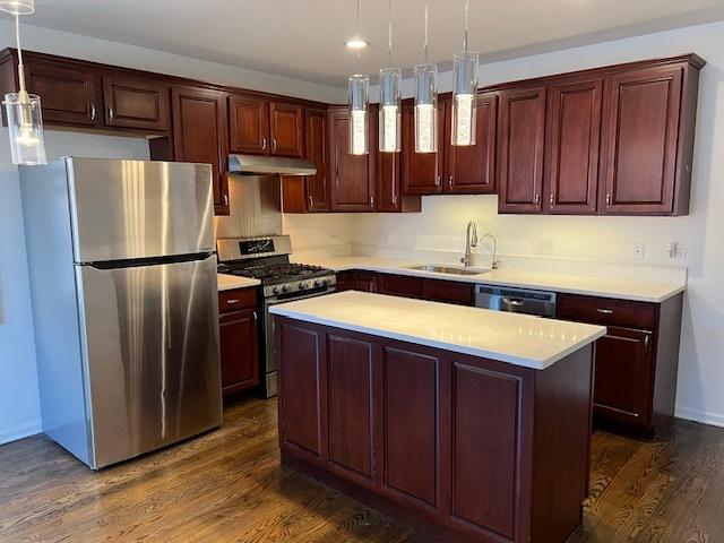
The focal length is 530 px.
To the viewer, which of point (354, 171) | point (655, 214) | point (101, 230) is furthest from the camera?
point (354, 171)

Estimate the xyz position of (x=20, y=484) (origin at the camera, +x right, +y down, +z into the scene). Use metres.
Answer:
(-1.82, 1.14, 2.85)

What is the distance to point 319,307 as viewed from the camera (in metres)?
2.77

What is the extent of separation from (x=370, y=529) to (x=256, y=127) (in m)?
3.00

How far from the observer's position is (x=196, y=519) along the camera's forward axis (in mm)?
2514

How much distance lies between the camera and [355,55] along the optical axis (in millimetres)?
3951

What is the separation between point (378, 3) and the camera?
2.87m

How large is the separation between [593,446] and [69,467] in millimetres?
3058

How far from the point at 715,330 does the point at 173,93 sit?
3.92 m

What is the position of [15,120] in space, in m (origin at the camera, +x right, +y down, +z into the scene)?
(-1.02, -0.44, 1.56)

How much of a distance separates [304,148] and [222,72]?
2.86ft

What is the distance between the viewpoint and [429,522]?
234 cm

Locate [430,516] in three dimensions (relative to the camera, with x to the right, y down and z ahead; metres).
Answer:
(0.30, 1.06, 2.31)

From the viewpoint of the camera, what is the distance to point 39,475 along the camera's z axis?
2.94 m

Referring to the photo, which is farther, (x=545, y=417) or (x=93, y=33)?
(x=93, y=33)

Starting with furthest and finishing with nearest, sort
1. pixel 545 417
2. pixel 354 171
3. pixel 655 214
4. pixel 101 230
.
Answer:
pixel 354 171 → pixel 655 214 → pixel 101 230 → pixel 545 417

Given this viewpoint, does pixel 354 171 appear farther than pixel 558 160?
Yes

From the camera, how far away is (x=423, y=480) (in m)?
2.29

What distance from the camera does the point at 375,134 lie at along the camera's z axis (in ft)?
15.3

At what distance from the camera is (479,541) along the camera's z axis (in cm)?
215

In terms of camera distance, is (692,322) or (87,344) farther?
(692,322)

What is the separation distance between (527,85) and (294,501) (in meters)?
3.09

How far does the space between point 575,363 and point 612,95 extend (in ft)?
6.81
